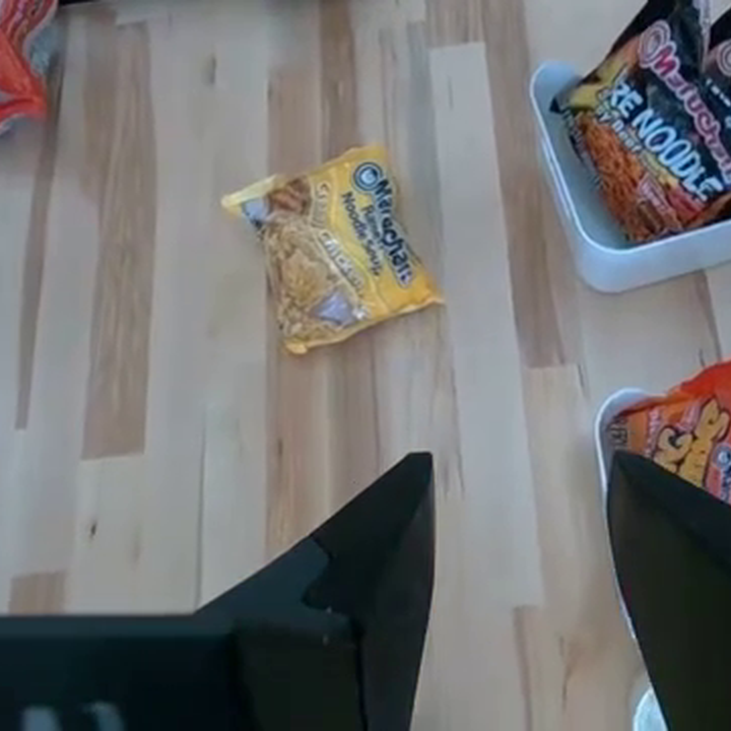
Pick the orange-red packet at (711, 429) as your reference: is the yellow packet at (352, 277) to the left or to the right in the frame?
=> left
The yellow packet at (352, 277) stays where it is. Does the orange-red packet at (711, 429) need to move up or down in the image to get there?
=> up
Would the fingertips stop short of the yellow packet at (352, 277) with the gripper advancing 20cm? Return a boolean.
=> true
